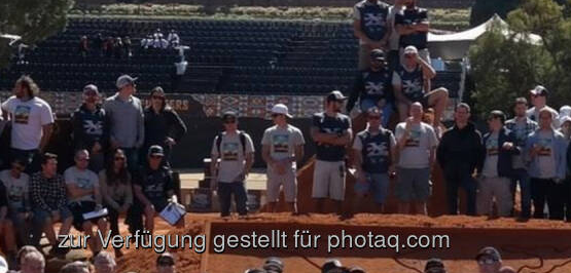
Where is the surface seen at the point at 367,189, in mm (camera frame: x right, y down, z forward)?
(905, 583, 20569)

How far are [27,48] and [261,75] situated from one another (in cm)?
768

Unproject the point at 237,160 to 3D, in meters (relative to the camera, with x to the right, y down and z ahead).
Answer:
(-0.54, 0.27, 20.77)

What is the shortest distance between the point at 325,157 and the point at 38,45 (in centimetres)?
4326

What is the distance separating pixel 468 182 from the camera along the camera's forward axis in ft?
68.0

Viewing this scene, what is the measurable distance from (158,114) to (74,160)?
3.84 ft

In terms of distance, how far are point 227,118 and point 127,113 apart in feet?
4.26

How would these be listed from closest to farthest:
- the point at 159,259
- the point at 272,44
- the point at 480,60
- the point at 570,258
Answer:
1. the point at 159,259
2. the point at 570,258
3. the point at 480,60
4. the point at 272,44

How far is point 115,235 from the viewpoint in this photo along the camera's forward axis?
19.7 metres

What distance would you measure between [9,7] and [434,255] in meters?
31.6

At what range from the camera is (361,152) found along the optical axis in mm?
20292

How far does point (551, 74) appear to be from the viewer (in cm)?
5256

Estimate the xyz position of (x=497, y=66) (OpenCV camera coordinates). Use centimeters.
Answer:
(598, -199, 5282)

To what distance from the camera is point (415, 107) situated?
20039mm

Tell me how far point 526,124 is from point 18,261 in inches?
249

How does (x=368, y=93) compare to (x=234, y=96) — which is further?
(x=234, y=96)

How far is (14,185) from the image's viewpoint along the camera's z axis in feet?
61.1

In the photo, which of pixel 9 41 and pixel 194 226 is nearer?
pixel 194 226

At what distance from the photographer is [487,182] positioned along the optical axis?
67.9 ft

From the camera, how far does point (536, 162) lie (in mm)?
20141

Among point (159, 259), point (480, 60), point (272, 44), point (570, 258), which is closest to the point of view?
point (159, 259)

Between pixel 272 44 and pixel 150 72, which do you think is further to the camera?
pixel 272 44

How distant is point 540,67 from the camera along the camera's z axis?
173 feet
